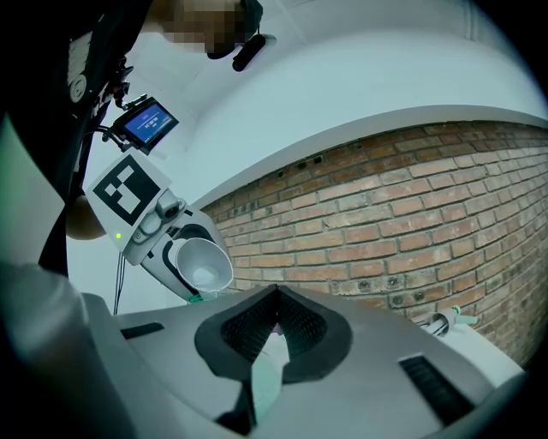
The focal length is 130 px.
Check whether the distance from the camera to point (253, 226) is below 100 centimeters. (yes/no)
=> yes
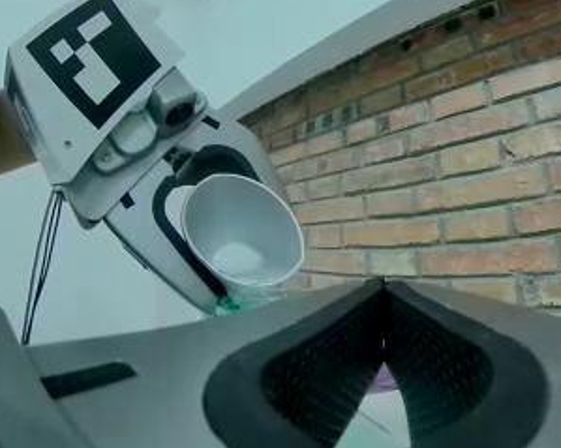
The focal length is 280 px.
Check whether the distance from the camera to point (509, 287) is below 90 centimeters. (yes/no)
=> yes
